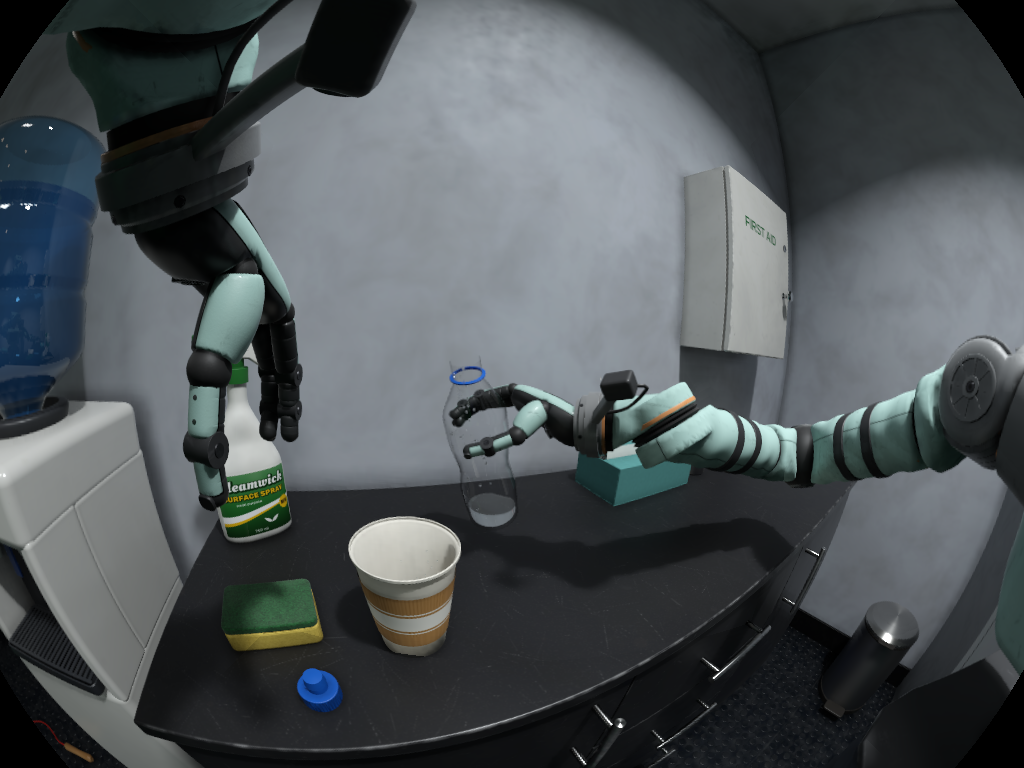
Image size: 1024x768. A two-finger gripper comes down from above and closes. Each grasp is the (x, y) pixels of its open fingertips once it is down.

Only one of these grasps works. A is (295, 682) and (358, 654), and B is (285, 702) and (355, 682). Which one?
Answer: B

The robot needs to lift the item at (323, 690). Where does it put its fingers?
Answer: [[290, 703], [351, 683]]

